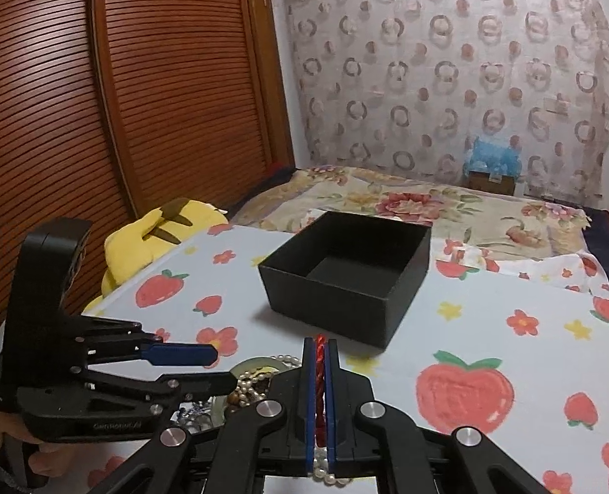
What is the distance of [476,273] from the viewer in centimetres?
30.8

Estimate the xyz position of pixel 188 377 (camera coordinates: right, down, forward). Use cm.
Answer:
(-7.4, 8.1, 17.1)

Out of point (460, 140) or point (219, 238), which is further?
point (460, 140)

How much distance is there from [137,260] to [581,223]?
151.9 cm

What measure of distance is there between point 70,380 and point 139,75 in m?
1.016

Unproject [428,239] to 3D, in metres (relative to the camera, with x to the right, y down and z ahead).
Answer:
(0.126, -0.010, 0.295)

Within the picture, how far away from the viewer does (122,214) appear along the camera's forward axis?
89.1 centimetres

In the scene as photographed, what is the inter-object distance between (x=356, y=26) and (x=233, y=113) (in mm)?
1278

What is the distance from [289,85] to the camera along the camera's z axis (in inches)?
85.88

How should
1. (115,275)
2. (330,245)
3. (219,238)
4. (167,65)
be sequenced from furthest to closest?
1. (167,65)
2. (115,275)
3. (219,238)
4. (330,245)

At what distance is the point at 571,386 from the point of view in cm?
15.7

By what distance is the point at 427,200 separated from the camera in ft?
3.880

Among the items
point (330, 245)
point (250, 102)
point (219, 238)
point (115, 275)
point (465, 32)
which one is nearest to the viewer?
point (330, 245)

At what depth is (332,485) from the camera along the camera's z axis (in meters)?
0.150

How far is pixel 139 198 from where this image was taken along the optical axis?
901mm

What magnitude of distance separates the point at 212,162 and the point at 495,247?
1.074m

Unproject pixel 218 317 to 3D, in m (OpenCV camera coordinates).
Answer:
(-0.094, 0.076, 0.318)

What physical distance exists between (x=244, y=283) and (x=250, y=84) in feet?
3.884

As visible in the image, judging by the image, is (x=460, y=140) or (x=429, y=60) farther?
(x=460, y=140)

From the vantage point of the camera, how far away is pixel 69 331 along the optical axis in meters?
0.156

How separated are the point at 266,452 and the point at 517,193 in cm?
215.4

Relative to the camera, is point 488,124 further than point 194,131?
Yes

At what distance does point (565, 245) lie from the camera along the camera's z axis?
2.529 feet
